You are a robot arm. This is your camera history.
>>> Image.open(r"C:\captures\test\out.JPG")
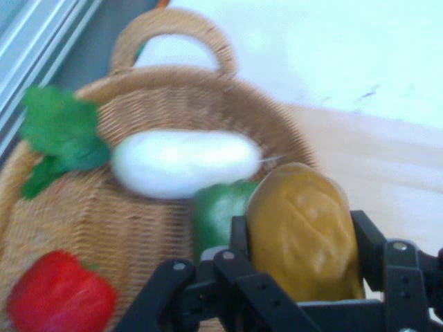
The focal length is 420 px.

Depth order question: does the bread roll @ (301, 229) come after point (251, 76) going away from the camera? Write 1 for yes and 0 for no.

0

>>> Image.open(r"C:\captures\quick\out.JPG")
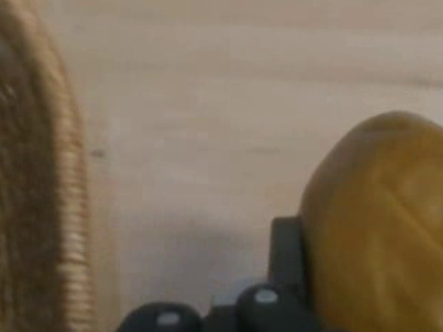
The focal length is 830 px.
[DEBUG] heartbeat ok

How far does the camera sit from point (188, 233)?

32.2 centimetres from the camera.

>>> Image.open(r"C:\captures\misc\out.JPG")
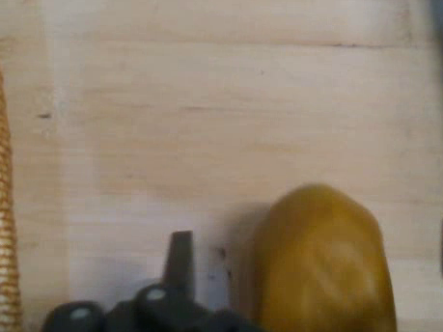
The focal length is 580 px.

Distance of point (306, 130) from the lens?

It's about 25.9 centimetres away.

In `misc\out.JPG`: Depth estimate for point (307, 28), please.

Roughly 27.0 centimetres from the viewpoint.

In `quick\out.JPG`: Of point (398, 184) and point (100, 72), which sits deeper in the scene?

Point (100, 72) is further away.

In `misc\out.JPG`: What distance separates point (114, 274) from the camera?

Approximately 24.0 centimetres.

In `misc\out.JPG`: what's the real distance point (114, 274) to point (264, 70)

Looks like 11.1 centimetres.

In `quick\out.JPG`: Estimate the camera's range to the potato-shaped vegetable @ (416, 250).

The potato-shaped vegetable @ (416, 250) sits about 15.5 centimetres away.

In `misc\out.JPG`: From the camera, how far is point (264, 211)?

Approximately 24.9 centimetres.

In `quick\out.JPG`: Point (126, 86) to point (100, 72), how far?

roughly 1.2 centimetres

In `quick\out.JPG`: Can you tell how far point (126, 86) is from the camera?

Point (126, 86) sits about 33.7 centimetres away.

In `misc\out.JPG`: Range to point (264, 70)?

The camera is 26.4 centimetres from point (264, 70).

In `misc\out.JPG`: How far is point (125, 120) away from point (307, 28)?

That's roughly 9.4 centimetres.

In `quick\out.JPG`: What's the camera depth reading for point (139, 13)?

Around 34.6 centimetres.

